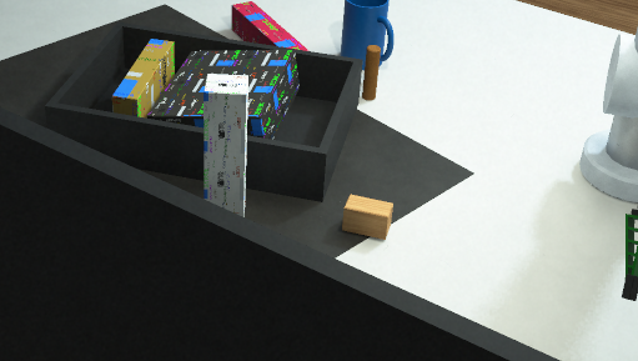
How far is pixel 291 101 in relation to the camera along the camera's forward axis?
144.9cm

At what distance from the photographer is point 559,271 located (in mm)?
1233

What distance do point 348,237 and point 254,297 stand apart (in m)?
0.483

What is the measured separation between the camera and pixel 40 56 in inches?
62.35

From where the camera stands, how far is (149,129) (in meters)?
1.309

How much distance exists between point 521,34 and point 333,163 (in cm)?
55.8

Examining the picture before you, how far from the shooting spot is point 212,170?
121.3cm

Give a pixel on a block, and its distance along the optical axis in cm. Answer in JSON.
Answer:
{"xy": [367, 216], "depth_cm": 124.6}

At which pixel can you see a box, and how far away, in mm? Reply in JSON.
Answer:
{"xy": [225, 140], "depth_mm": 1188}

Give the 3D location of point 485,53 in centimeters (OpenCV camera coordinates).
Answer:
(27.4, -21.1, 168.5)

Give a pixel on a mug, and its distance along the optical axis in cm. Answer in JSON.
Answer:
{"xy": [366, 24], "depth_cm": 156.6}

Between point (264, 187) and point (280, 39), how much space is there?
0.346m

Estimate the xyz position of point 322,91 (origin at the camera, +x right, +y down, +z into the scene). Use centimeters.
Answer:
(0.5, -13.2, 151.3)

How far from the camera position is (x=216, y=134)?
1183 mm

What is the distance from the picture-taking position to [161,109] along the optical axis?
135.2cm

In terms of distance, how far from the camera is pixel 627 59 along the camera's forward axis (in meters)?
1.285
